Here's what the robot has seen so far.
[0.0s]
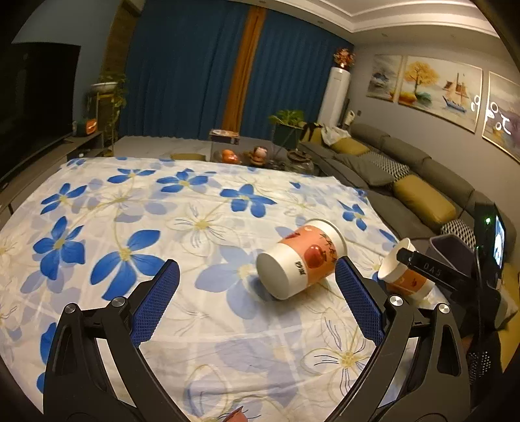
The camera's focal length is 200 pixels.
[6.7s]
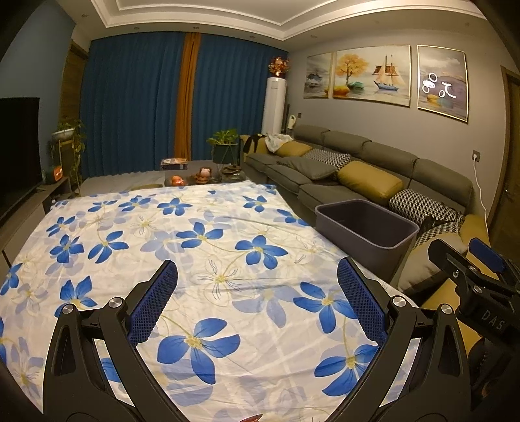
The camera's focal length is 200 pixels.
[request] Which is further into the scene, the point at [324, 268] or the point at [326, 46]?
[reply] point at [326, 46]
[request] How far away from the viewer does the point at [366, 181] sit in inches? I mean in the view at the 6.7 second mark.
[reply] 63
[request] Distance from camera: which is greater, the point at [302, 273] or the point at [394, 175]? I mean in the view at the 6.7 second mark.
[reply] point at [394, 175]
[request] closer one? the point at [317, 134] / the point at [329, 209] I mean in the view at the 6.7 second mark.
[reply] point at [329, 209]
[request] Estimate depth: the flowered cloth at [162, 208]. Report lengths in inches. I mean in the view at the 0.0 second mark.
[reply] 11
